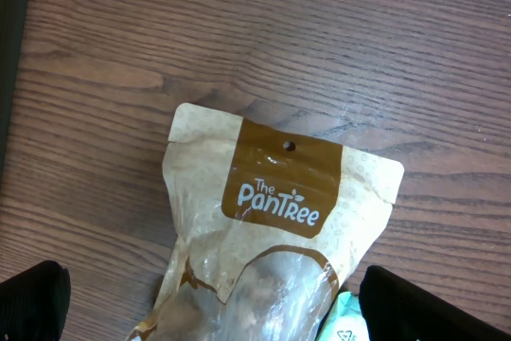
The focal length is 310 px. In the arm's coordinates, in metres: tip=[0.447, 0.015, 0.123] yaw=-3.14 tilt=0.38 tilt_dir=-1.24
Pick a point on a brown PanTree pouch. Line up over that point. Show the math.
Brown PanTree pouch: pixel (282, 197)
Going straight down, the gripper lands at: (228, 215)
Gap right in the image ≈ 0.032 m
Gap up in the image ≈ 0.011 m
Image right, in the arm's axes = (cos(yaw), sin(yaw)) = (cos(-3.14), sin(-3.14)) = (-1.000, -0.002)
Image up, in the arm's axes = (-sin(yaw), cos(yaw)) = (0.002, -1.000)
Move = gap right × image right + gap up × image up = 0.032 × (-1.000, -0.002) + 0.011 × (0.002, -1.000) = (-0.032, -0.011) m
New position = tip + move = (0.447, 0.015) + (-0.032, -0.011) = (0.415, 0.004) m
Distance to move = √((-0.032)² + (-0.011)²) = 0.034 m
Lined up to begin with (within 0.02 m)? 0.034 ≥ 0.02, so no
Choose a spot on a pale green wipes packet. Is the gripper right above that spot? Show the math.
Pale green wipes packet: pixel (339, 326)
Going straight down, the gripper lands at: (228, 215)
Gap right in the image ≈ 0.074 m
Gap up in the image ≈ -0.078 m
Image right, in the arm's axes = (cos(yaw), sin(yaw)) = (cos(-3.14), sin(-3.14)) = (-1.000, -0.002)
Image up, in the arm's axes = (-sin(yaw), cos(yaw)) = (0.002, -1.000)
Move = gap right × image right + gap up × image up = 0.074 × (-1.000, -0.002) + (-0.078) × (0.002, -1.000) = (-0.074, 0.078) m
New position = tip + move = (0.447, 0.015) + (-0.074, 0.078) = (0.373, 0.093) m
Distance to move = √((-0.074)² + 0.078²) = 0.108 m
Lined up (within 0.02 m)? 0.108 ≥ 0.02, so no
